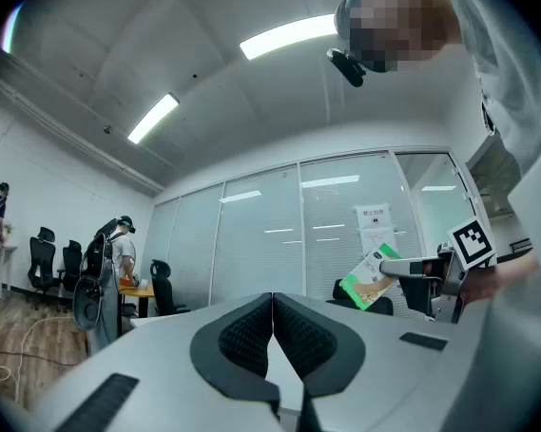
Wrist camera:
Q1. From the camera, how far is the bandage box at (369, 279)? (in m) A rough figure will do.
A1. 0.21 meters.

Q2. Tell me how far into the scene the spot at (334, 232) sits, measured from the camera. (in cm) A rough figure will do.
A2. 131 centimeters.

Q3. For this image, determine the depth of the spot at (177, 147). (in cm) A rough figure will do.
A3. 283 centimeters.

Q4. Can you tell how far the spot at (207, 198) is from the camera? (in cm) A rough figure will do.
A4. 213 centimeters.

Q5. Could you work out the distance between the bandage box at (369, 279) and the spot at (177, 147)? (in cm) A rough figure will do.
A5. 388 centimeters.

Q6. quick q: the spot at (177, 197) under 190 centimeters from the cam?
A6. Nope.

